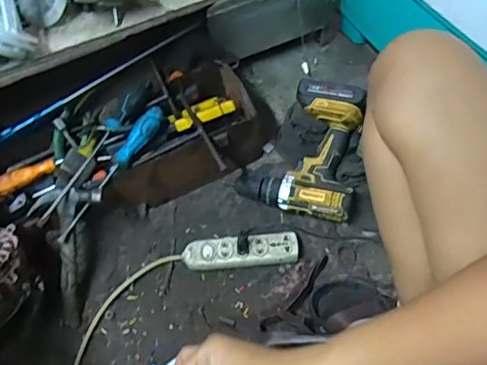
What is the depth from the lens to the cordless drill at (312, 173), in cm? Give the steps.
Opposite edges: (317, 79), (288, 211)
Real size across the view ≈ 23.0 cm
Apparent size = √((317 − 288)² + (211 − 79)²) = 135 px
Focal length ≈ 500 px
Depth = focal length × real size / apparent size = 500 × 23.0 / 135 = 85.2 cm
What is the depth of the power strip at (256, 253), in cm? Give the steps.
Opposite edges: (181, 256), (298, 246)
Real size across the view ≈ 18.8 cm
Apparent size = √((298 − 181)² + (256 − 246)²) = 117 px
Depth = focal length × real size / apparent size = 500 × 18.8 / 117 = 80.3 cm
